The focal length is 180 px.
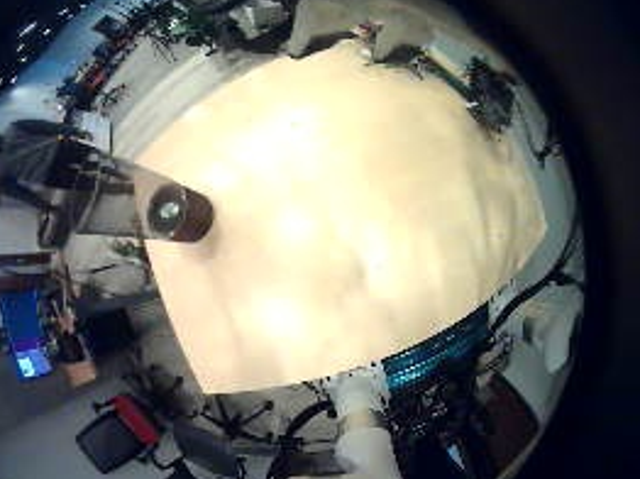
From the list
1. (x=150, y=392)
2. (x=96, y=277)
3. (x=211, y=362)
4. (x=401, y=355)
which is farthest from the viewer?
(x=96, y=277)

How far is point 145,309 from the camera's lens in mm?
1050

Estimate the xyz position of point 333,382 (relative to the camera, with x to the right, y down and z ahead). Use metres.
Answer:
(0.054, 0.325, 0.357)

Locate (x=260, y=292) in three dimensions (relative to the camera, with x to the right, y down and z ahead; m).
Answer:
(-0.114, 0.103, 0.335)

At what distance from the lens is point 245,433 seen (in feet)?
2.675

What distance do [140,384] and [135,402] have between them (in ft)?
1.917

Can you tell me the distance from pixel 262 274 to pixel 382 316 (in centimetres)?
24.3

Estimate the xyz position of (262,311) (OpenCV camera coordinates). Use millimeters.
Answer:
(-109, 143, 331)

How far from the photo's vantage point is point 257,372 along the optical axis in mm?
315

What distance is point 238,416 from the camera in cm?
95.8

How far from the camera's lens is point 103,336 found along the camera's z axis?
688 mm

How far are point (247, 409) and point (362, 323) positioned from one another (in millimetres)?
1488

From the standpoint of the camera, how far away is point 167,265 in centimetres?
33.8

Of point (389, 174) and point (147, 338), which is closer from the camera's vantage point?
point (389, 174)

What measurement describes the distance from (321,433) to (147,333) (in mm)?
1818

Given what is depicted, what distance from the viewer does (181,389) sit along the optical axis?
0.971 metres

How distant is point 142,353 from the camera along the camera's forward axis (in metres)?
0.990

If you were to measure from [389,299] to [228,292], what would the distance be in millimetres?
320

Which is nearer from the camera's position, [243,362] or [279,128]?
[243,362]

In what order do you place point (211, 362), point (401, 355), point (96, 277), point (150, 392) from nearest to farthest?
point (211, 362) < point (401, 355) < point (150, 392) < point (96, 277)

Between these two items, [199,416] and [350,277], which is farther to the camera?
[199,416]

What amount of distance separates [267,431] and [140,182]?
186.0 centimetres

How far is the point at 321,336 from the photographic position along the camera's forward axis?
0.327 metres
